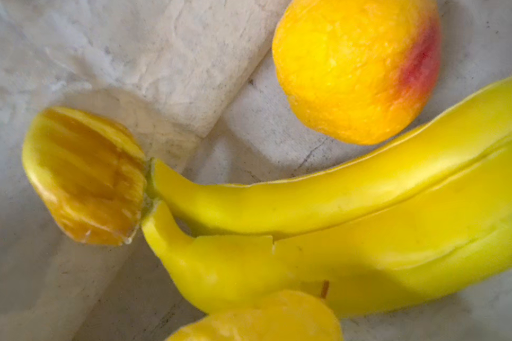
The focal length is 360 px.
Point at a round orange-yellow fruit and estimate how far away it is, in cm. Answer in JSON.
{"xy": [356, 37], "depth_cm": 12.0}
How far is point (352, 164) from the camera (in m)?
0.132
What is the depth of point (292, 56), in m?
0.133
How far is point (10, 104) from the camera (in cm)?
9.9
